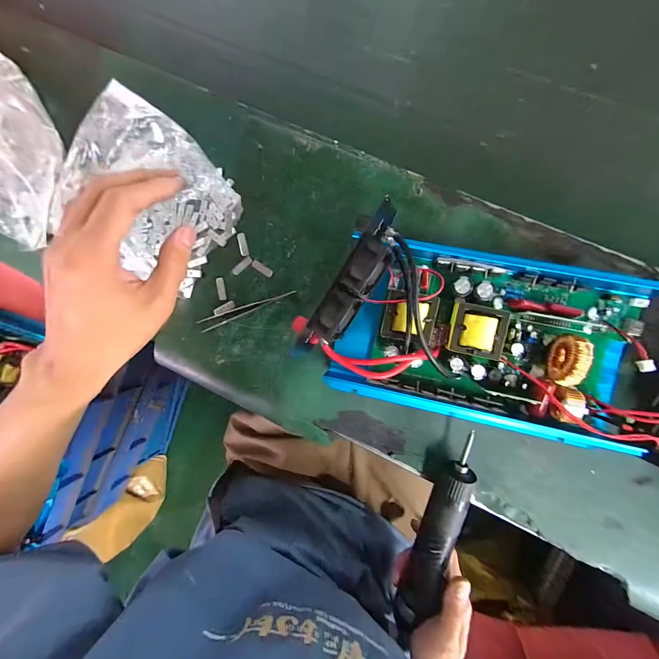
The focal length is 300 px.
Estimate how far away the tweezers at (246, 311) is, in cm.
33.4
